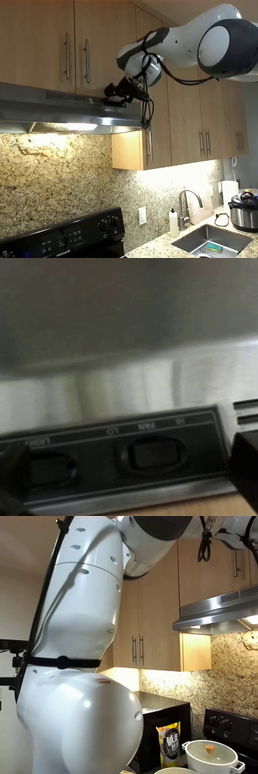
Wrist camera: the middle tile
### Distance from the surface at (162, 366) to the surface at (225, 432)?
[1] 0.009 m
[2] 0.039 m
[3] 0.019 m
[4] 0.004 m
[2]

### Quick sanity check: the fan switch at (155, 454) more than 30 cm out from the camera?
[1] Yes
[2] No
[2]

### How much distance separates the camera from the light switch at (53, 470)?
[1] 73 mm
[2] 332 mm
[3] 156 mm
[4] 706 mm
[3]

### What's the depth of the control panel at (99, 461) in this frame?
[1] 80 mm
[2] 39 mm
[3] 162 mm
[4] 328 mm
[3]

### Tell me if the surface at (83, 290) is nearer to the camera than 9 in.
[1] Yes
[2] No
[1]

